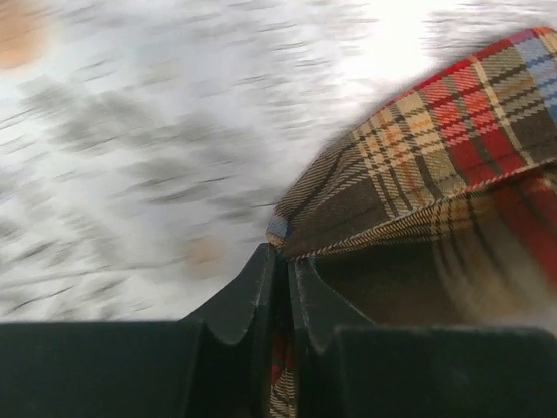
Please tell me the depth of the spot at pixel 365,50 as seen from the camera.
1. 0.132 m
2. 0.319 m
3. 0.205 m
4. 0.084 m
1. 0.132 m
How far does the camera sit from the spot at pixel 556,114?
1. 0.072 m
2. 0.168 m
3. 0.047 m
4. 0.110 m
4. 0.110 m
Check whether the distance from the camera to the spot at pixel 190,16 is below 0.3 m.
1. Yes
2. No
1. Yes
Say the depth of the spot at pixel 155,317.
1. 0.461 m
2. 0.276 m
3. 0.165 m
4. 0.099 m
3. 0.165 m
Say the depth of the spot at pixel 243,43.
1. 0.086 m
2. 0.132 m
2. 0.132 m
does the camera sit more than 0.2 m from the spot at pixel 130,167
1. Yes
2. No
2. No
